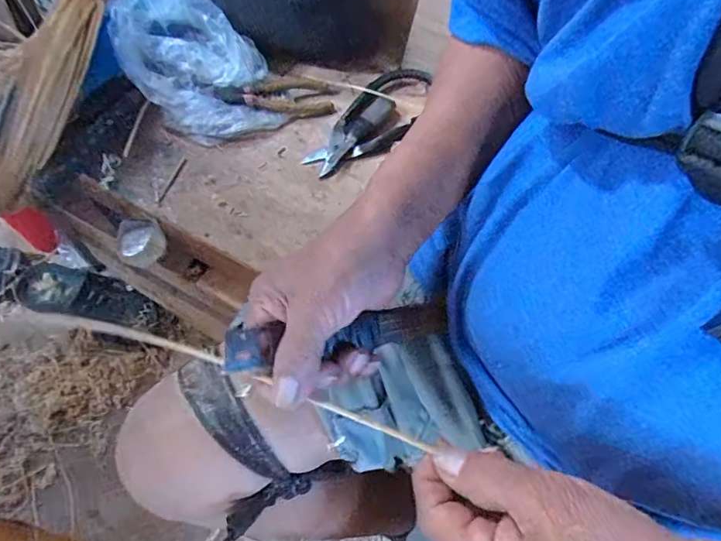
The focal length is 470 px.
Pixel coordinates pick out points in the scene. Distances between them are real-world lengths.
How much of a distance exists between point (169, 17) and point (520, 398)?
0.60 m

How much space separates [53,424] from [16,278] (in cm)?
26.8

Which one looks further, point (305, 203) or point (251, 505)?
point (305, 203)

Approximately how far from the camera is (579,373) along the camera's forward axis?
0.24m

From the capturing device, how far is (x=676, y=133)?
0.643 feet

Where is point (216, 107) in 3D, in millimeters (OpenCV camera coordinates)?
(-176, -200, 573)

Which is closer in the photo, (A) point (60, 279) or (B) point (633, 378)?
(B) point (633, 378)

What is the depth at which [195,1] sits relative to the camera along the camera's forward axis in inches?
22.88

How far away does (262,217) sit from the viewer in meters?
0.54

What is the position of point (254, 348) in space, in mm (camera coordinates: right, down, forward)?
(-59, 43, 260)

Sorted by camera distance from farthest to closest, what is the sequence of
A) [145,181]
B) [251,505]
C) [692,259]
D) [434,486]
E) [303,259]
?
[145,181] > [251,505] > [303,259] > [434,486] > [692,259]

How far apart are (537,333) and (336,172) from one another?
1.226ft

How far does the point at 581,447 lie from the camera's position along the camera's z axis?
25.9 centimetres

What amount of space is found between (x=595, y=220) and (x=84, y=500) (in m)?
0.71

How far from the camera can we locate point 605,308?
0.23 m

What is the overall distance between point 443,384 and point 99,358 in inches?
23.95

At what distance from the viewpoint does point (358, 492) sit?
0.43 meters

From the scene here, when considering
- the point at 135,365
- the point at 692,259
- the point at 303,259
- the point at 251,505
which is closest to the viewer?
the point at 692,259

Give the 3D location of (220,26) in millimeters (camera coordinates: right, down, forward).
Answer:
(-174, -303, 582)

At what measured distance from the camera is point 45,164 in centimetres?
49.9

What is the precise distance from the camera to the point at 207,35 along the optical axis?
0.59 m

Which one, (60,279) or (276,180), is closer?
(276,180)

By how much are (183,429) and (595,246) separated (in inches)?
11.67
